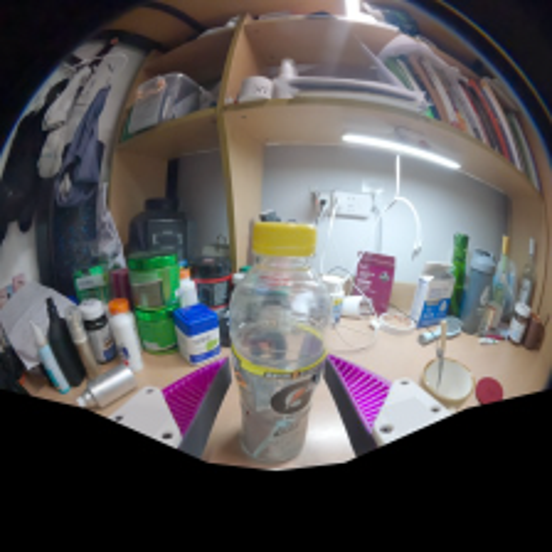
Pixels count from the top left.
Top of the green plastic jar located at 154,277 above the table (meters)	0.17
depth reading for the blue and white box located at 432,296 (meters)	0.43
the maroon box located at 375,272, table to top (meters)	0.15
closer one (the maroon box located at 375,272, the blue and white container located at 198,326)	blue and white container
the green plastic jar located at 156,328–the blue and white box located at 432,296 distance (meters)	0.60
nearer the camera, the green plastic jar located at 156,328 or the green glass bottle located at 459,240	green plastic jar
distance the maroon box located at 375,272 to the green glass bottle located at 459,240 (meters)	0.29
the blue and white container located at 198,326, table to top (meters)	0.09
